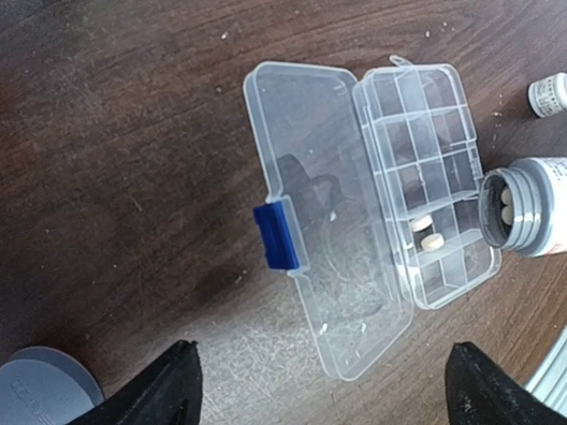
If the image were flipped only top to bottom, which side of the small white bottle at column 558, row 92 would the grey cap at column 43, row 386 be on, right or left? Left.
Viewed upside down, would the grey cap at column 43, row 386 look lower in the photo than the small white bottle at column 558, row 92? No.
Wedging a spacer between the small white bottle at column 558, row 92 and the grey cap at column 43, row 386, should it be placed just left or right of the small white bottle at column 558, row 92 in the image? Left.
